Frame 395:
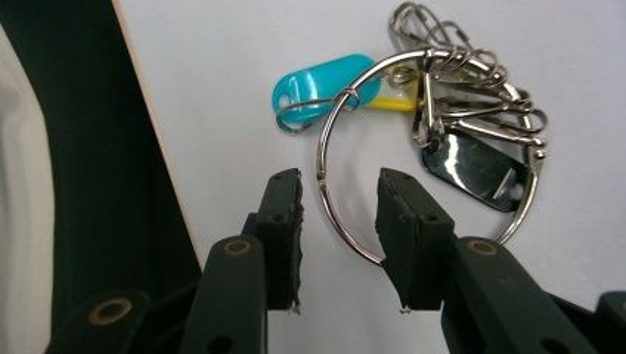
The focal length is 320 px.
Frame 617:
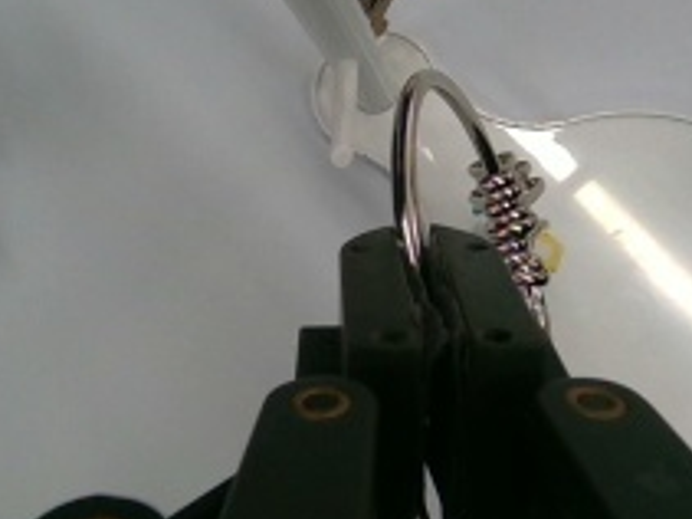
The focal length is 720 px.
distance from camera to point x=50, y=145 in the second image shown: 14.4 inches.
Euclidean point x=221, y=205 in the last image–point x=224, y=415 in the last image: 3.9 inches.
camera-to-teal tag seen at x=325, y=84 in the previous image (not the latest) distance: 5.2 inches.
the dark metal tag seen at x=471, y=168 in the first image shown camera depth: 5.1 inches.
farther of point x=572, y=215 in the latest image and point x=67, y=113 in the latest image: Point x=67, y=113 in the latest image.
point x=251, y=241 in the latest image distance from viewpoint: 13.4 inches.
